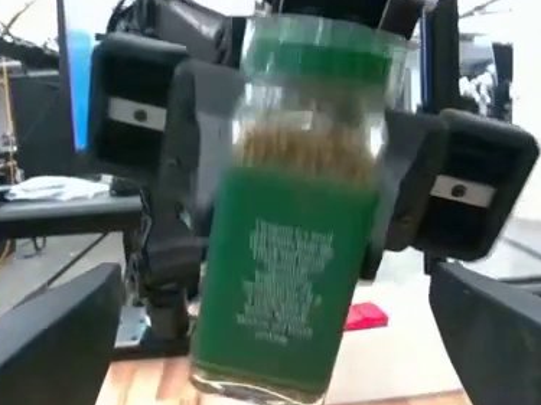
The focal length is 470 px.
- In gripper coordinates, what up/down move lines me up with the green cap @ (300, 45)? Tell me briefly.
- Move 2.0 inches up.
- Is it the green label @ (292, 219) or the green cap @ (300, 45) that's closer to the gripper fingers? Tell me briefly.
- The green label.
